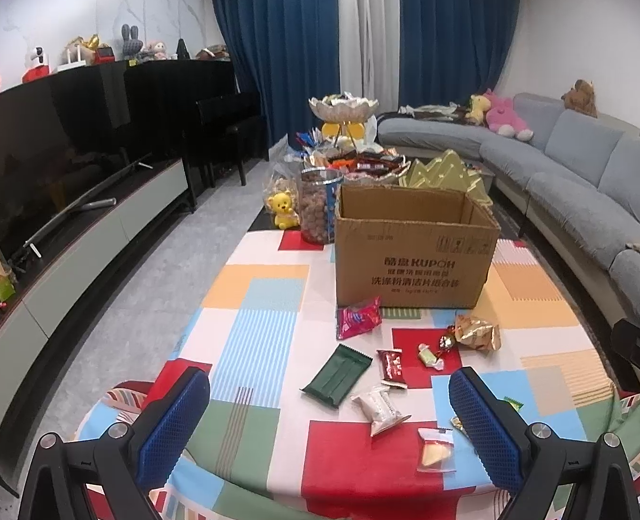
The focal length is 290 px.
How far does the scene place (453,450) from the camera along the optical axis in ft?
0.814

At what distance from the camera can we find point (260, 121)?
246.3 cm

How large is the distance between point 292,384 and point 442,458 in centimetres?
20.5

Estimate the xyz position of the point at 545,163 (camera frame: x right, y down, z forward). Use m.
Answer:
(1.345, -0.625, 1.317)

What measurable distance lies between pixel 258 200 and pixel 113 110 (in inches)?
46.61

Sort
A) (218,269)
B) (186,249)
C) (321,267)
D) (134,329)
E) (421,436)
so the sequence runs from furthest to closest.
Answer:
(186,249), (218,269), (134,329), (321,267), (421,436)

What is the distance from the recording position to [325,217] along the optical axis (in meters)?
0.580

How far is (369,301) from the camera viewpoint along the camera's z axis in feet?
1.368

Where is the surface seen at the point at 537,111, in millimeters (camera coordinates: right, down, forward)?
(1813, -1323, 1739)

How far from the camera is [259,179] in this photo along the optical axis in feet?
7.499

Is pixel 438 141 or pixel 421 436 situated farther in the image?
pixel 438 141

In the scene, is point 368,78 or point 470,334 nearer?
point 470,334

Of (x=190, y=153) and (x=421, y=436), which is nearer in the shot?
(x=421, y=436)

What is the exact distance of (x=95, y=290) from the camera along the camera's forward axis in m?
0.985

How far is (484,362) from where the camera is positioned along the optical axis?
1.129 feet

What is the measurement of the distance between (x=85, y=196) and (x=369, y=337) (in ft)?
5.063

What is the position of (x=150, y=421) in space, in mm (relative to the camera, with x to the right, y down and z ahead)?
(-52, 47, 67)

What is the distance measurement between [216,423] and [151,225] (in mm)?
1400

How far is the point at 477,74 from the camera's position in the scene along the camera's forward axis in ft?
6.982

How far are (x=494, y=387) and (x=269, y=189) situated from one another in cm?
63.7

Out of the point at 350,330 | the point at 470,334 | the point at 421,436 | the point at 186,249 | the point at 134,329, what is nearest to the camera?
the point at 421,436

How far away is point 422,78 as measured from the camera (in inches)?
89.82

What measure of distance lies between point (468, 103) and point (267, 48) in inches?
77.74
